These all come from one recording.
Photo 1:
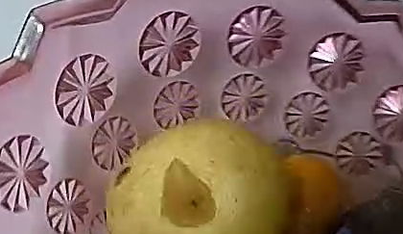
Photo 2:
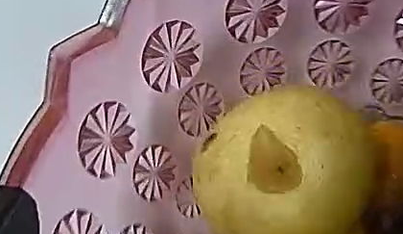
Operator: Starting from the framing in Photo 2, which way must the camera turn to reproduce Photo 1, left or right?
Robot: right
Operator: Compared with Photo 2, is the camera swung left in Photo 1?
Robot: no
